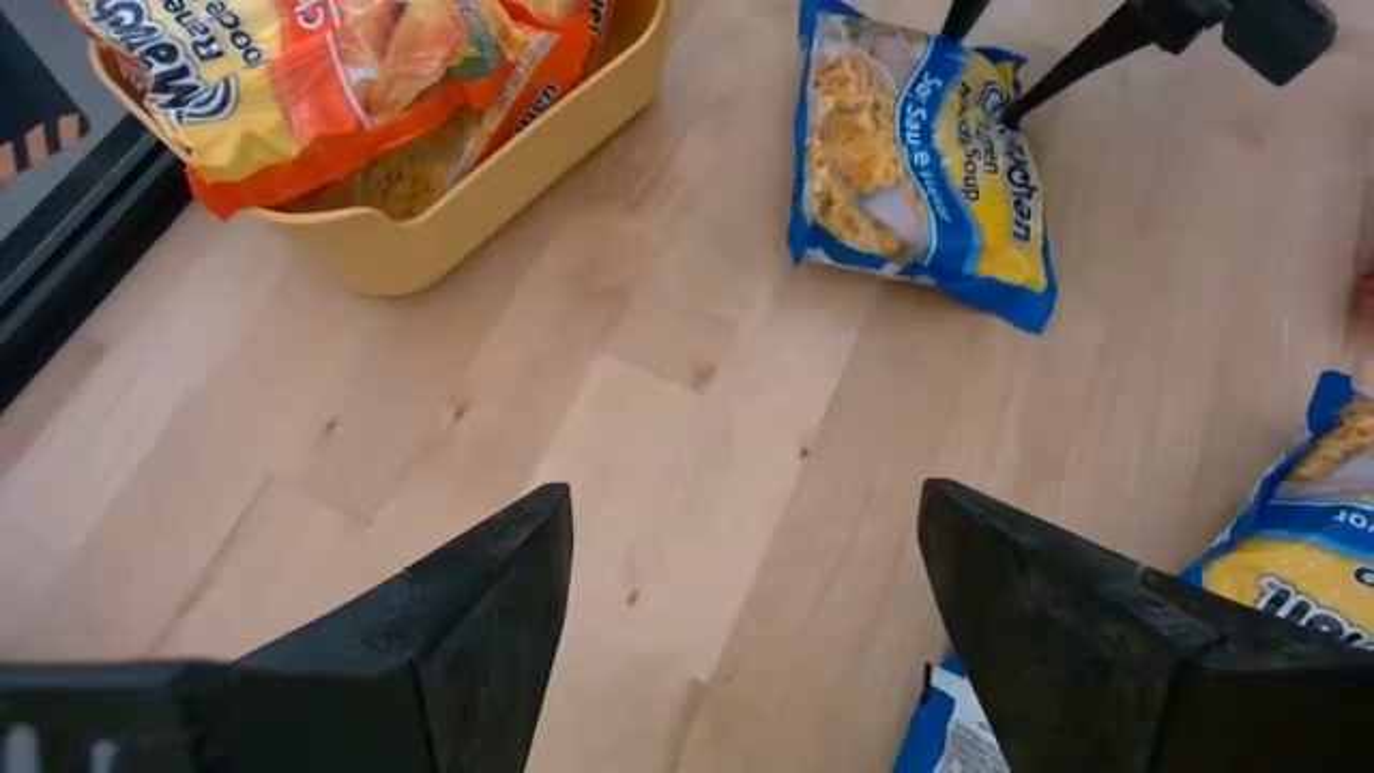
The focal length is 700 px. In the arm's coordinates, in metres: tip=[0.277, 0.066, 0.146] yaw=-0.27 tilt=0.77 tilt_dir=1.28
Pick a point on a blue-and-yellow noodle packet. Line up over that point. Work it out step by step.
Blue-and-yellow noodle packet: pixel (917, 202)
Going straight down, the gripper lands at: (715, 620)
Gap right in the picture ≈ 0.083 m
Gap up in the picture ≈ 0.158 m
Picture right, in the arm's axes = (cos(yaw), sin(yaw)) = (cos(-0.27), sin(-0.27)) = (0.964, -0.267)
Picture up, in the arm's axes = (-sin(yaw), cos(yaw)) = (0.267, 0.964)
Move = gap right × picture right + gap up × picture up = 0.083 × (0.964, -0.267) + 0.158 × (0.267, 0.964) = (0.122, 0.130) m
New position = tip + move = (0.277, 0.066) + (0.122, 0.130) = (0.399, 0.196) m
Length of the move = √(0.122² + 0.130²) = 0.178 m
Lined up before moving (within 0.02 m)? 0.178 ≥ 0.02, so no
